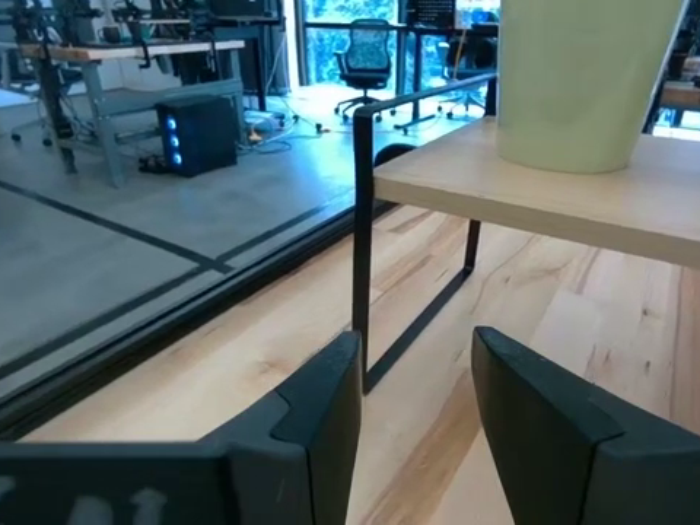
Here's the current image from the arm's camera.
Question: Edge to edge, how wide is the computer tower at (x=199, y=129)?
A: 35 cm
B: 24 cm
C: 51 cm
Answer: C

Question: Estimate the distance from the camera to the computer tower at (x=199, y=129).
A: 316 cm
B: 1255 cm
C: 2500 cm
D: 630 cm
Answer: A

